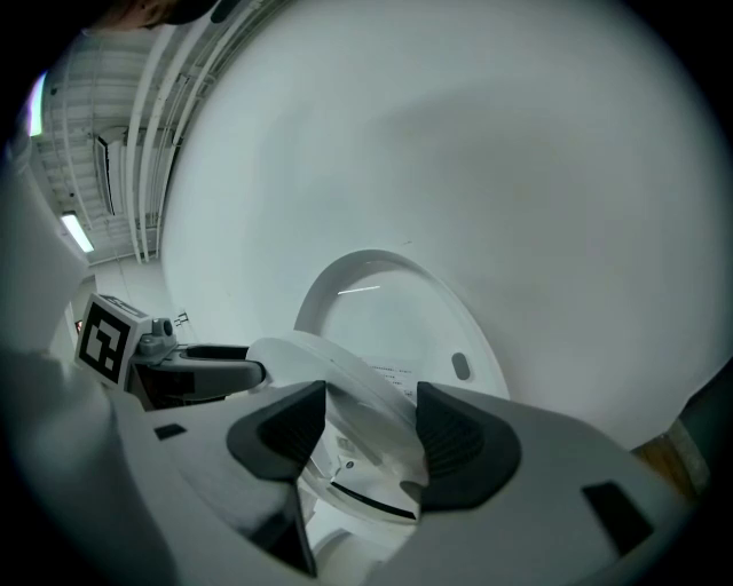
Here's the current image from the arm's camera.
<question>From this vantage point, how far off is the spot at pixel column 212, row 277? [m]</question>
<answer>0.720</answer>
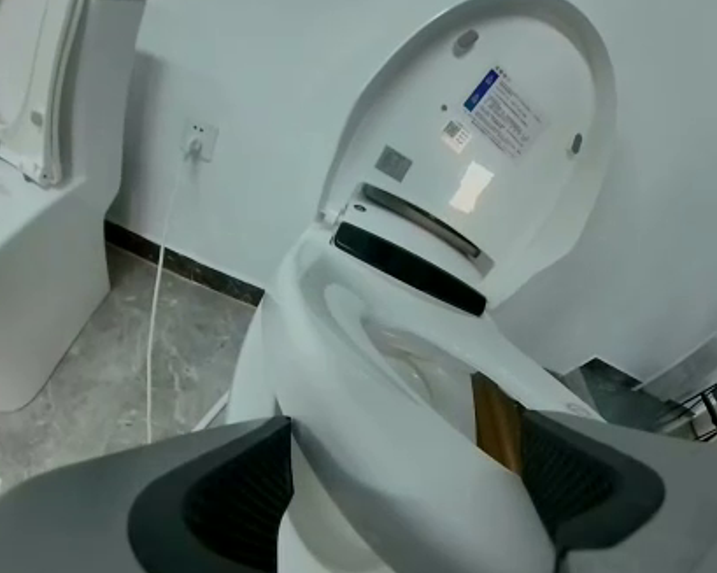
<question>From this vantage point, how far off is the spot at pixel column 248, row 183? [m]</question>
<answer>0.576</answer>
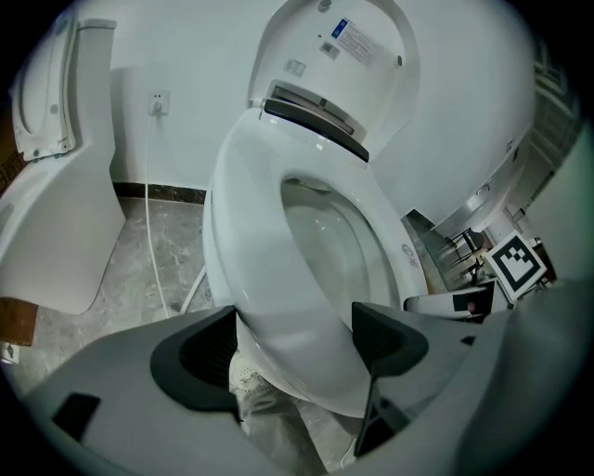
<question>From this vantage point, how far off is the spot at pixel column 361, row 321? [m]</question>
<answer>0.086</answer>
